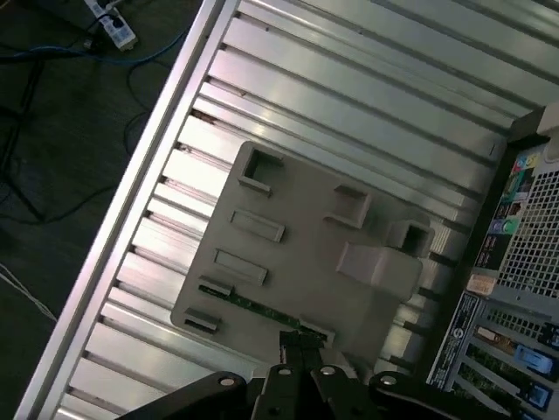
Tell me if the spot at pixel (188, 219) is nearer to the camera than 0.8 m. Yes or no? yes
I need the depth offset of the spot at pixel (146, 53) relative to the spot at pixel (414, 360), please. Answer in m. Number only. 0.837
Quick one: depth of the spot at pixel (432, 72)? Answer in m. Number only. 0.380
